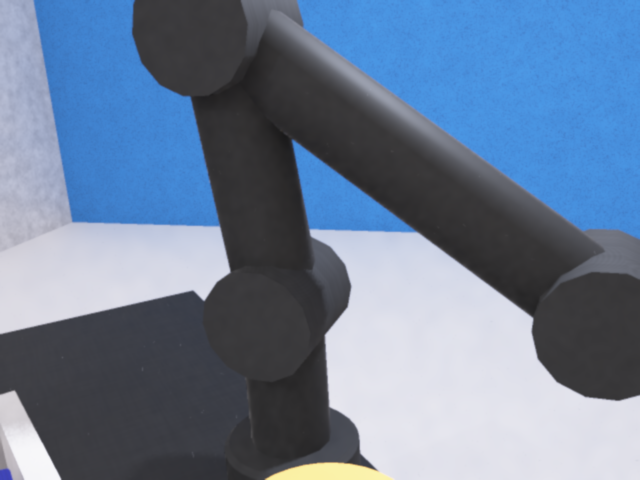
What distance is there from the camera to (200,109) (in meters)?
0.40

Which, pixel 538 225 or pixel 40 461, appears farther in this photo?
pixel 538 225

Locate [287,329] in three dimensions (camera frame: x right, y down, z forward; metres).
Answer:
(-0.020, 0.056, 0.409)

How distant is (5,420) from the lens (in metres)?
0.36

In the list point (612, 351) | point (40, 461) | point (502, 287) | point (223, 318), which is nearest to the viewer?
point (40, 461)

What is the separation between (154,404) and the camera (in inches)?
23.84

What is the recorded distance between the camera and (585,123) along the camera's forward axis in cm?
306.3

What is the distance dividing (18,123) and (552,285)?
12.608 ft

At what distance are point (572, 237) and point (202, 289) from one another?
101.06 inches

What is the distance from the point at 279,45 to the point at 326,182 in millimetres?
3169

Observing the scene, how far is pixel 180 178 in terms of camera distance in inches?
149.92

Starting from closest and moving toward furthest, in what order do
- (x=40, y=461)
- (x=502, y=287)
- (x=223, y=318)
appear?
(x=40, y=461) → (x=502, y=287) → (x=223, y=318)

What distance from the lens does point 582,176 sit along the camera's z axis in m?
3.14

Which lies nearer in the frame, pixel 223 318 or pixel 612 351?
pixel 612 351

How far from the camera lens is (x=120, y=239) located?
3688 mm

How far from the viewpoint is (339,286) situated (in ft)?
1.50

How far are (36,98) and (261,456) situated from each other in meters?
3.83

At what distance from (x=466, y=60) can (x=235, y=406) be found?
112.13 inches

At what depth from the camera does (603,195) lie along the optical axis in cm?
313.2

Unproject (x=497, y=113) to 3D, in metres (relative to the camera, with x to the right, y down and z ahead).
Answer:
(0.857, -0.611, 3.169)

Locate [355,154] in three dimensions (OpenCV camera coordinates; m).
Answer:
(0.020, -0.049, 0.378)

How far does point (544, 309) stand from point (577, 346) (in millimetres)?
27
